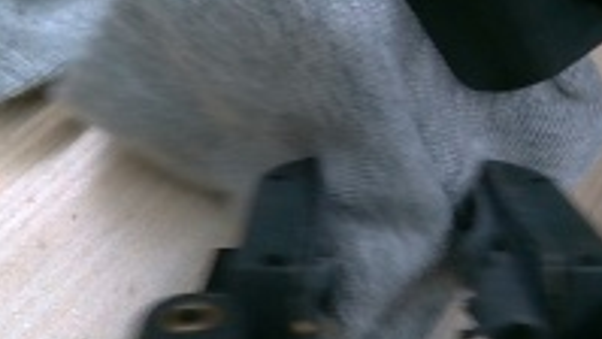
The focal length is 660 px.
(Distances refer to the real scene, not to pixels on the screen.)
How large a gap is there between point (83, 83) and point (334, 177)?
52 millimetres

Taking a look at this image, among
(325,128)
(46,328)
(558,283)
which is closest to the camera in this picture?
(558,283)

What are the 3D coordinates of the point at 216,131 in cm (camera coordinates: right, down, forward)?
(-1.4, -0.6, 10.8)

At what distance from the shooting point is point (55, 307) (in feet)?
0.388

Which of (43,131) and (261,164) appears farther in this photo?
(43,131)

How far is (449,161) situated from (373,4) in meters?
0.024

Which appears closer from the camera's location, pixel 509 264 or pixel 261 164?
pixel 509 264

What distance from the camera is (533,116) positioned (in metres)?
0.095

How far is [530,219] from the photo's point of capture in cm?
7.6

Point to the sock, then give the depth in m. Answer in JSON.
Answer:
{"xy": [373, 276], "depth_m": 0.088}

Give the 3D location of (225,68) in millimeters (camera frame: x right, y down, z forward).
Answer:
(-11, -15, 96)

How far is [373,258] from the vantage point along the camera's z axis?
0.290 ft

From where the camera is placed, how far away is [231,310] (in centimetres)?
6.7

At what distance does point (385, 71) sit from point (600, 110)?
0.042 m

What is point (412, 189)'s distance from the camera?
0.089m

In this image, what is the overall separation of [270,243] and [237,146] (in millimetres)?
37

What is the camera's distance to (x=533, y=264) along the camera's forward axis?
0.233ft

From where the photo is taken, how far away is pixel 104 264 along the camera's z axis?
12.3 centimetres
